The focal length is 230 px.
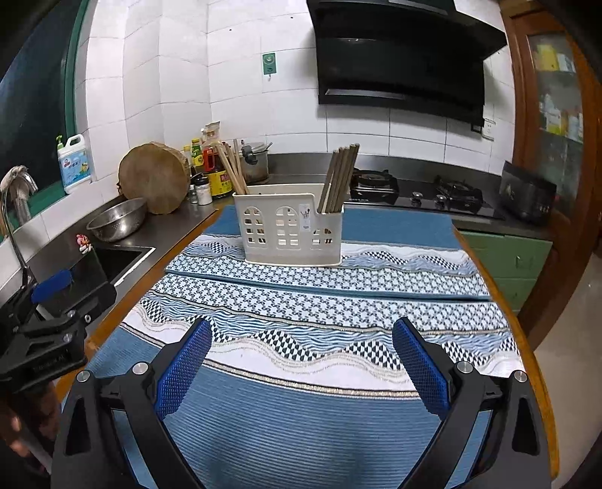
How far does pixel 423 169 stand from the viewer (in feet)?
3.438

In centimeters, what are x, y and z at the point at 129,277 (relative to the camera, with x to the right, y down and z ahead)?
(-42.6, 5.4, 46.5)

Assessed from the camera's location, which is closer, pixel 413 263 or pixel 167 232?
pixel 413 263

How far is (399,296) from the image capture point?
0.355 m

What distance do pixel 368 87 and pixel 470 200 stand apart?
0.710 m

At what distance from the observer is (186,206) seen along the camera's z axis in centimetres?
87.3

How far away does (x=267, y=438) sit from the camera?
0.187 metres

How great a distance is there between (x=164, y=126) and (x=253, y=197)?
2.561ft

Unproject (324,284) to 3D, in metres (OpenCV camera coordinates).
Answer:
(0.042, 0.048, 0.394)

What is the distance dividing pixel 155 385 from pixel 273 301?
0.309 meters

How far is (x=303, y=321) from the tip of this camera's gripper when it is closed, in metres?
0.210

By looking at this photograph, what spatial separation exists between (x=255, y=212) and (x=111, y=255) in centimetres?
56.7

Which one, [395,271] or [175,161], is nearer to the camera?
[395,271]

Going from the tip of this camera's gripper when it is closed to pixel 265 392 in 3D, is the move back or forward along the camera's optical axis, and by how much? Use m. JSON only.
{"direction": "forward", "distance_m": 0.108}

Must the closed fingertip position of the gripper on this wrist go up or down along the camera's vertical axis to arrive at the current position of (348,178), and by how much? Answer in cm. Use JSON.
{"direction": "up", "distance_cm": 15.1}

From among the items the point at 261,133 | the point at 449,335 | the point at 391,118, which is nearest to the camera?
the point at 449,335

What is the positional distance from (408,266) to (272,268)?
0.266 meters

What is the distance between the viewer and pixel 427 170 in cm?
104.4

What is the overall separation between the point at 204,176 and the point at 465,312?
962 mm

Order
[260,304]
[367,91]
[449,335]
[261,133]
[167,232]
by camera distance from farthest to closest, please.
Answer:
[261,133]
[367,91]
[167,232]
[260,304]
[449,335]

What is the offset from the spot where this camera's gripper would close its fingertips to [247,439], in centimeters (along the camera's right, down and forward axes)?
(-5.7, 15.9, 5.6)

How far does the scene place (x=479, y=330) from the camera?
0.270m

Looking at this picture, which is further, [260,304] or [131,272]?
[131,272]

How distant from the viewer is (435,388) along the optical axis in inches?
2.50

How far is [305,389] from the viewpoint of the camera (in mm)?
240

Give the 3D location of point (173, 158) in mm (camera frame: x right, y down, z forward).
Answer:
(-456, -351, 693)

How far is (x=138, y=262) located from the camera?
0.519 m
